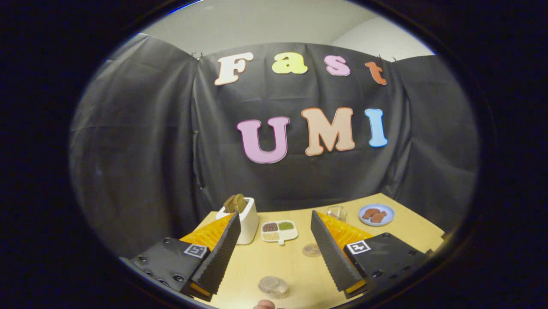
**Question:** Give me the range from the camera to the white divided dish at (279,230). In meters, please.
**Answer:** The depth is 0.541 m.

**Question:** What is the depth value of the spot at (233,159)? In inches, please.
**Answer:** About 32.5 in from the camera.

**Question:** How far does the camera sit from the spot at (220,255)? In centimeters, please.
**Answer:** It's about 7.0 cm away.

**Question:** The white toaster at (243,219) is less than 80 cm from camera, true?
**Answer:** Yes

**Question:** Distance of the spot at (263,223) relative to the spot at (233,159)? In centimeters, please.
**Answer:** Approximately 46.1 cm.

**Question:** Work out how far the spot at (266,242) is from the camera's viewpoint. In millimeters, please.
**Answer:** Around 477 mm.

